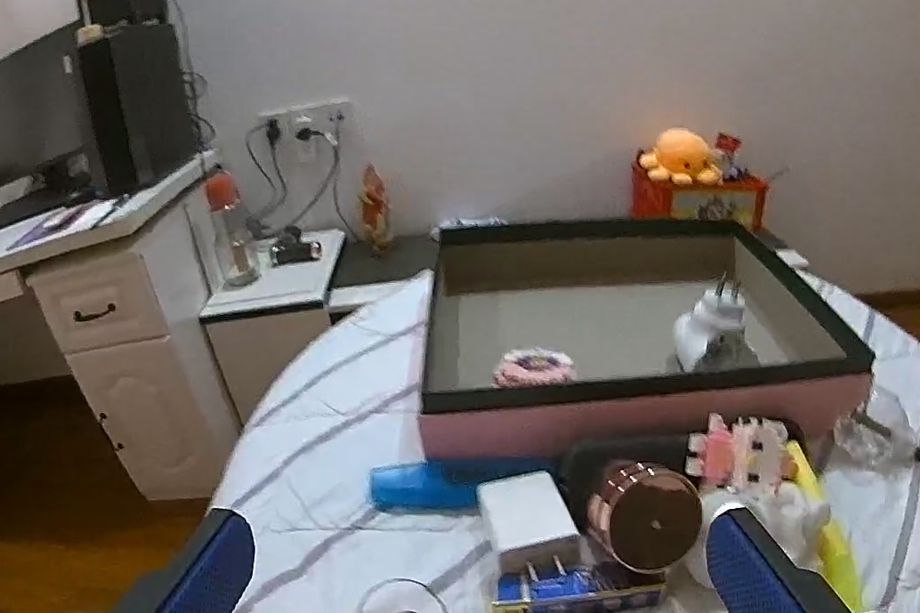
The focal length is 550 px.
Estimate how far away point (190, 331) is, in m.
1.060
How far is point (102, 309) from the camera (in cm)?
89.9
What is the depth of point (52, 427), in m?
1.483
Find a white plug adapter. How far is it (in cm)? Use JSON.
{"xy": [707, 322], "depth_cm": 32.9}
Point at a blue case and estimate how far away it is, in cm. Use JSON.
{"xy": [423, 487], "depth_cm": 28.3}
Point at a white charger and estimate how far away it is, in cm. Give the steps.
Location: (529, 522)
Opposite edges: (486, 532), (569, 514)
Span in the image = √((569 − 486)² + (532 − 514)²) = 85 px
True span ≈ 4.0 cm
Distance = focal length × true span / span in the image = 550 × 4.0 / 85 = 25.9 cm
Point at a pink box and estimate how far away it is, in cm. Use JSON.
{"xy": [645, 424], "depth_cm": 28.7}
